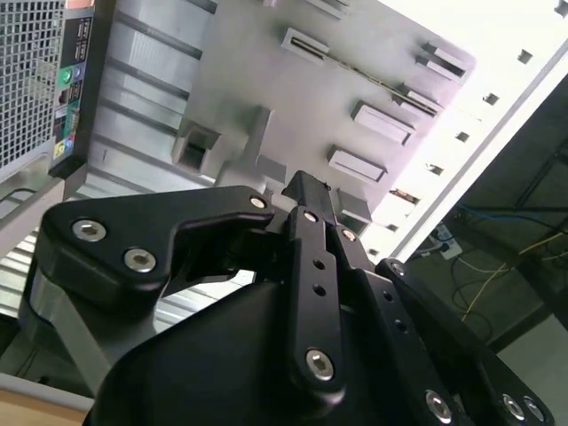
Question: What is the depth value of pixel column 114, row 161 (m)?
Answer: Approximately 0.367 m.

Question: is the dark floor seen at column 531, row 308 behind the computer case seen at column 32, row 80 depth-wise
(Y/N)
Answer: Y

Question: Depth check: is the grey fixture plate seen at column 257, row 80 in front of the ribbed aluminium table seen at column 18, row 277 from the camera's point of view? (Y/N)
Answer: Y

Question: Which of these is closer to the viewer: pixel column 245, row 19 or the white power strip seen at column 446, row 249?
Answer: Pixel column 245, row 19 is in front.

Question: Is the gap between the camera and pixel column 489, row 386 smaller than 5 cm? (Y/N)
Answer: N

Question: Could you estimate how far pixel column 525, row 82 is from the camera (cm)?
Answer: Approximately 31.0 cm.

